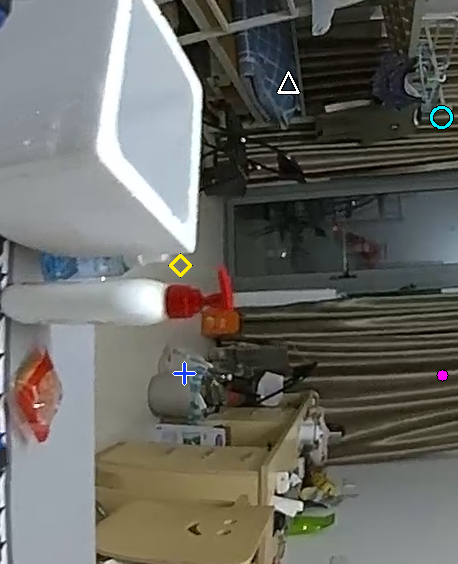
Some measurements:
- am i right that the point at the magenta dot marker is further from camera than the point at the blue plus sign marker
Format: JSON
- {"estimate": true}
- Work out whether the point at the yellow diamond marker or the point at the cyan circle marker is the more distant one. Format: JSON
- {"estimate": "point at the cyan circle marker"}
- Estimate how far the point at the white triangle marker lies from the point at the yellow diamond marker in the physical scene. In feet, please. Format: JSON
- {"estimate_ft": 5.0}
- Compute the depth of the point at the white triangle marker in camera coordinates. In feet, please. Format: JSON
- {"estimate_ft": 11.7}
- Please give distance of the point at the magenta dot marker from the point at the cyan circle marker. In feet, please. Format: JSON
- {"estimate_ft": 6.2}
